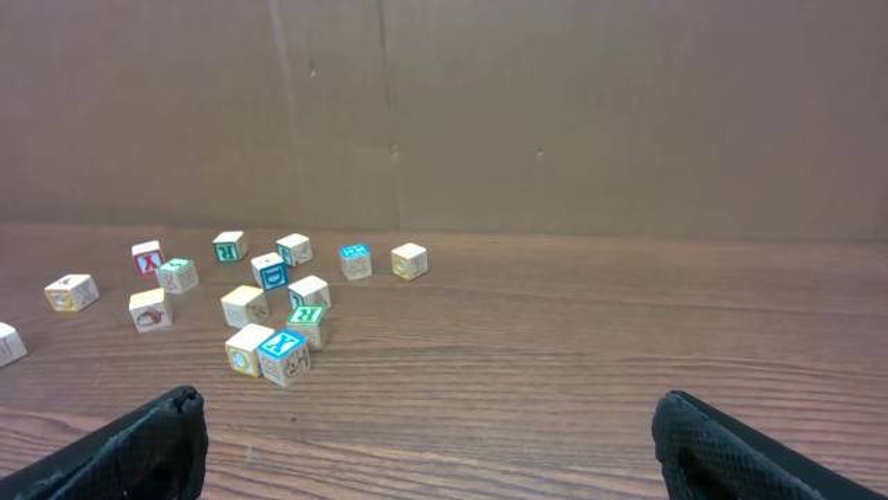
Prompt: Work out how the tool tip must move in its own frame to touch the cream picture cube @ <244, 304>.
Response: left by 190 millimeters; down by 158 millimeters; forward by 298 millimeters

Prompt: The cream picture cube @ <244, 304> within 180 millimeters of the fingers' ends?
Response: no

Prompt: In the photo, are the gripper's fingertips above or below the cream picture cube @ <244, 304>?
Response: below

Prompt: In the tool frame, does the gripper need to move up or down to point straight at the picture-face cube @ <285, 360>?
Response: down

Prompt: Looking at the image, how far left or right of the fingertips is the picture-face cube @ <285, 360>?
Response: left by 126 millimeters

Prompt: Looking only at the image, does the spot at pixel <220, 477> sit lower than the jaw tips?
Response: yes

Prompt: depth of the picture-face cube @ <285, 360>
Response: about 361 millimeters

